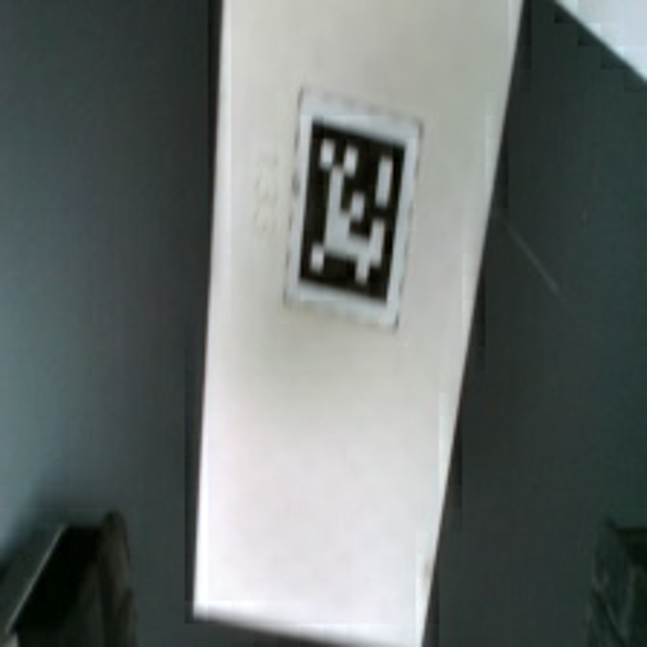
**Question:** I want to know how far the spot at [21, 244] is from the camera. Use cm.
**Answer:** Roughly 13.0 centimetres from the viewpoint.

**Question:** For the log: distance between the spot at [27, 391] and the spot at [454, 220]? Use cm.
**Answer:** Just about 12.7 centimetres.

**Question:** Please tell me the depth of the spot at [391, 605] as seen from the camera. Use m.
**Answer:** The spot at [391, 605] sits about 0.118 metres away.

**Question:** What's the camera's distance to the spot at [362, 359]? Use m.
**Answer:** The depth is 0.106 metres.

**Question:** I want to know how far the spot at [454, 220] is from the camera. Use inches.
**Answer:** Looks like 4.0 inches.

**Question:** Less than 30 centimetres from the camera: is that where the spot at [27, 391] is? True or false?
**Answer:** True.

